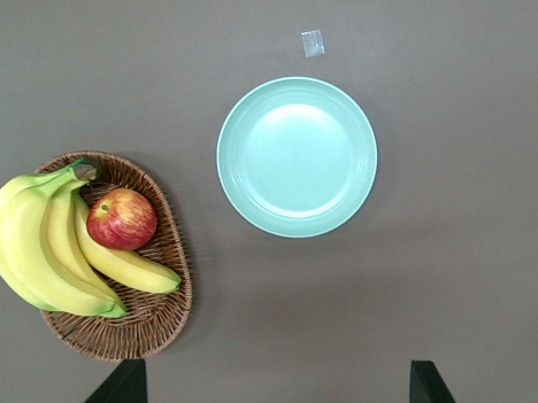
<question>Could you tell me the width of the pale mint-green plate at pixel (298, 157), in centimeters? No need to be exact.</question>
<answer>20 cm</answer>
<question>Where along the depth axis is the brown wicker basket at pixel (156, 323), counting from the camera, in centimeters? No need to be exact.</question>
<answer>60 cm</answer>
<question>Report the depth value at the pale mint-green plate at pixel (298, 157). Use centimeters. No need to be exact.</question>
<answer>57 cm</answer>
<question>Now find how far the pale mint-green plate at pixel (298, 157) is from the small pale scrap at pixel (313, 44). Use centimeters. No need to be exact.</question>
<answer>14 cm</answer>
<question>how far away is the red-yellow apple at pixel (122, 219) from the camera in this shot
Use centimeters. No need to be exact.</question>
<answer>52 cm</answer>
